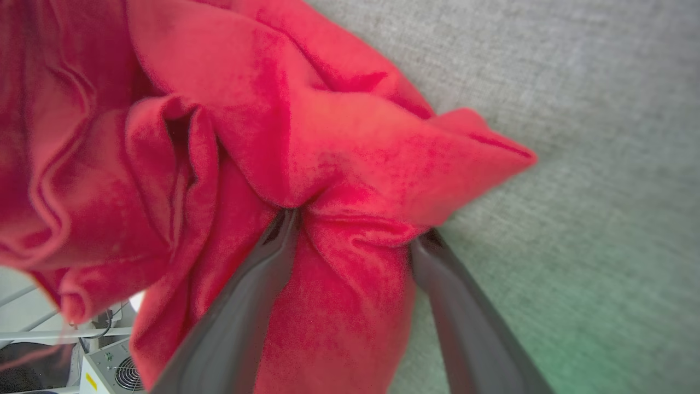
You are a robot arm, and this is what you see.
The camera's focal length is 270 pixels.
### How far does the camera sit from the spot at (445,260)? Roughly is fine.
Approximately 3 inches.

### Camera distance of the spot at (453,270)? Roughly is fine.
Approximately 3 inches.

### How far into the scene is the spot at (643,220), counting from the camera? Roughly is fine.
Approximately 2 inches.

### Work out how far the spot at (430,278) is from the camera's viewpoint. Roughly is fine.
Approximately 3 inches.

